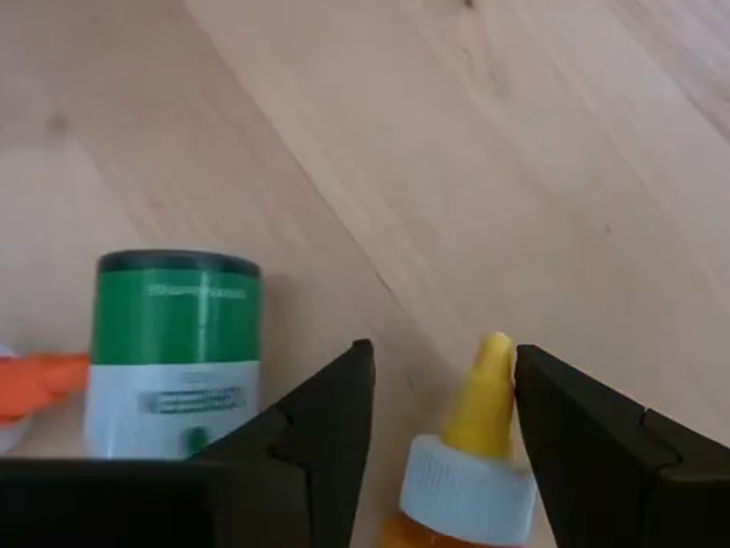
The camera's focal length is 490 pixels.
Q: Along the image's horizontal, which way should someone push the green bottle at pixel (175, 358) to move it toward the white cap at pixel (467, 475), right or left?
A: right
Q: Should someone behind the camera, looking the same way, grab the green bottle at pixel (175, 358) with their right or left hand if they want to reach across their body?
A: right
